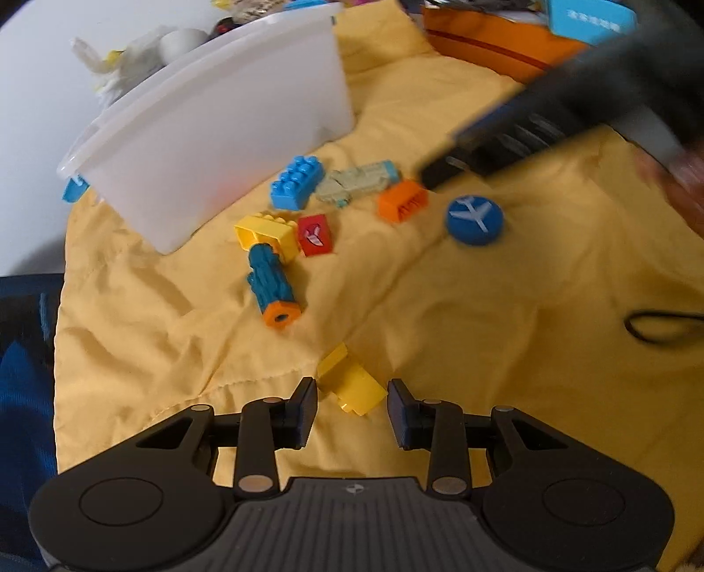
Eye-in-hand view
In camera coordinates, the spot at (245,86) has a depth of 0.205 meters.
As for the spot at (339,128) and the spot at (217,472), the farther away is the spot at (339,128).
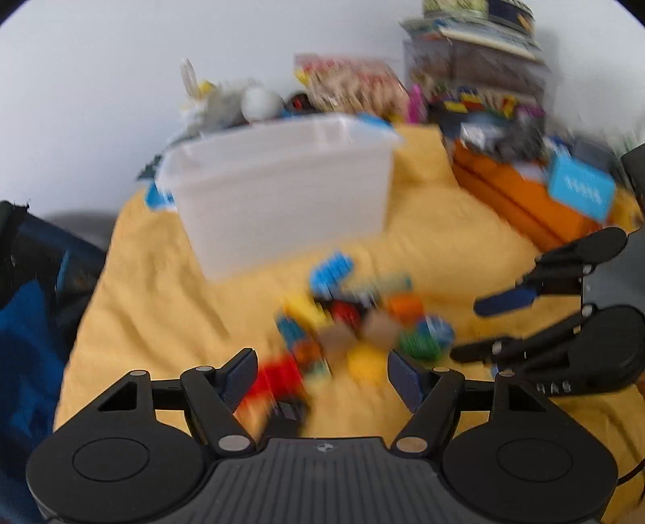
In camera coordinates, the spot at (211,100) has a depth of 0.493 meters.
As for the spot at (531,427) and the spot at (468,373), the farther away is the spot at (468,373).
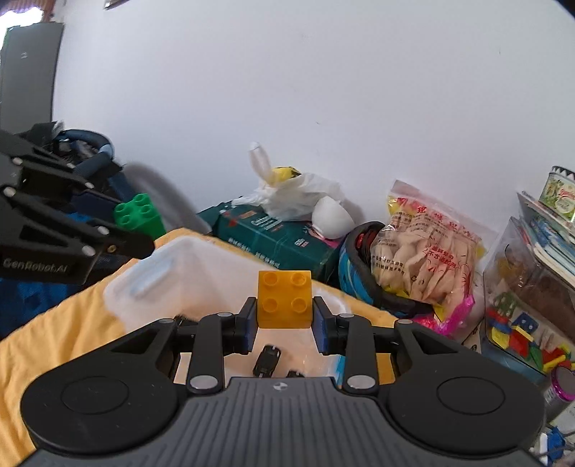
In camera coordinates, the spot at (363,31) has a depth of 0.446 meters.
As for the spot at (287,157) and the spot at (387,177), the farther away is the spot at (287,157).
